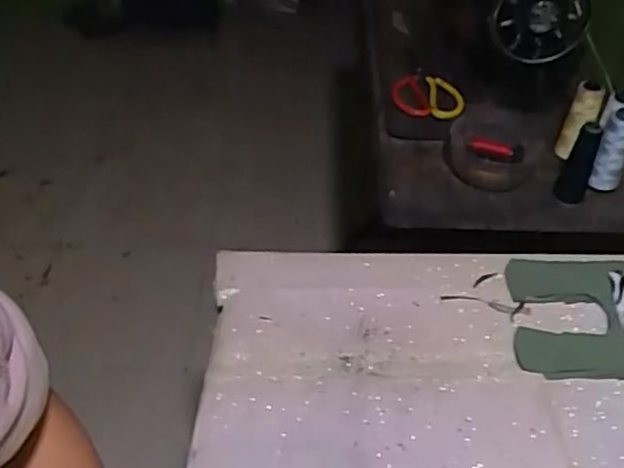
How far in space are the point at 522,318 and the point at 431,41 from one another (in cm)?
60.0

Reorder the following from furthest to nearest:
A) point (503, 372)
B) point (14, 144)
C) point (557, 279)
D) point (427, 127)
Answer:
point (14, 144) → point (427, 127) → point (557, 279) → point (503, 372)

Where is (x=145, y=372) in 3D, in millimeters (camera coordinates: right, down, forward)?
(-379, 319, 1548)

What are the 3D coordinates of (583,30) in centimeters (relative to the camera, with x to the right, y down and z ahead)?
(37.4, -28.2, 87.1)

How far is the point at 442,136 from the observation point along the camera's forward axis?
92.3 cm

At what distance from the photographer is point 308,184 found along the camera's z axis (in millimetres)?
1752

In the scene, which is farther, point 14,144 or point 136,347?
point 14,144

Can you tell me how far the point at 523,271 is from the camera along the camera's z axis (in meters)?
0.718

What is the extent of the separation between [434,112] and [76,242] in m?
1.233

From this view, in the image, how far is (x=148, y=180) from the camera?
6.436ft

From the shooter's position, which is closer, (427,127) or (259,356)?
(259,356)

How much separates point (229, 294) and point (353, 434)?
0.668 ft

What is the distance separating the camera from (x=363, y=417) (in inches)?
23.60

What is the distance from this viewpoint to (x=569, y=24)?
0.876 m

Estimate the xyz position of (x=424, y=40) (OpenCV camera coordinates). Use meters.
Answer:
(0.194, -0.336, 1.117)

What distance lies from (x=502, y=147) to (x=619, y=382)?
0.372 m

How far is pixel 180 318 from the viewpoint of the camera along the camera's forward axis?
162.4cm

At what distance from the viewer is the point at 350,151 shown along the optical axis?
1649mm

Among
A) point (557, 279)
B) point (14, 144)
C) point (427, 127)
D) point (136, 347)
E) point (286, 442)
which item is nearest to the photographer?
point (286, 442)

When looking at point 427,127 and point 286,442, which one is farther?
point 427,127

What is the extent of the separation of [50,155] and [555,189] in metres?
1.614

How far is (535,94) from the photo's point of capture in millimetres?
1058

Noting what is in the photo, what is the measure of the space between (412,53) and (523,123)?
28.1cm
